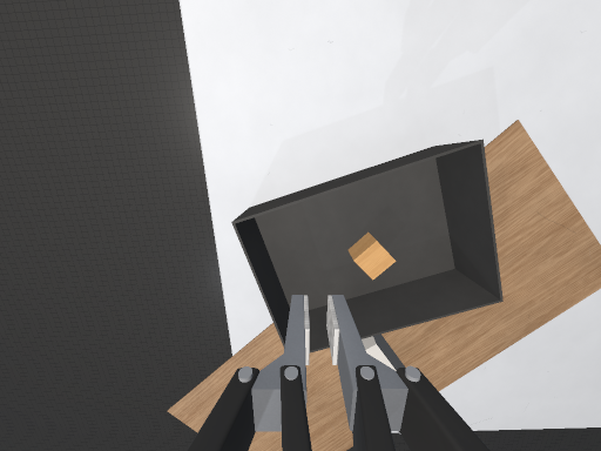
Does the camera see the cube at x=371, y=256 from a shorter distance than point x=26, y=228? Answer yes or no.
yes
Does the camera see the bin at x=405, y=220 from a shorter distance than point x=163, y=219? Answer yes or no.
yes
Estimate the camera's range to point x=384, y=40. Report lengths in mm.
Maybe 208 mm.
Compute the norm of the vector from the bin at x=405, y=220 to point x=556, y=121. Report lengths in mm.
I get 167 mm.
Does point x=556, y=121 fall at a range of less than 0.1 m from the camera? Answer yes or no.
no
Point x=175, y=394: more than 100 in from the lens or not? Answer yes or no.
no
